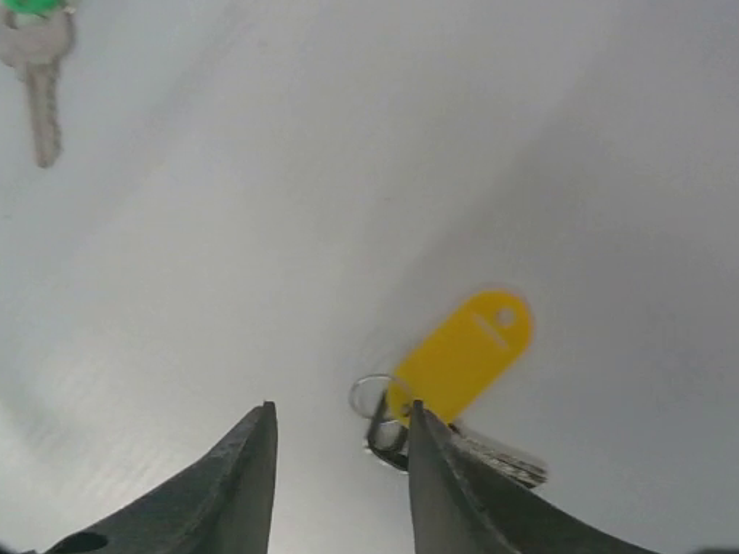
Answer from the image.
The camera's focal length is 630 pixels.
Prompt: In the left-right direction, how far is the yellow key tag from the fingers? (Unit: cm) Digits only. Positive means left.
Response: -3.4

Prompt: What advance is still needed to bring the fingertips level with the yellow key tag? (Unit: cm) Digits only.
Response: 3.2

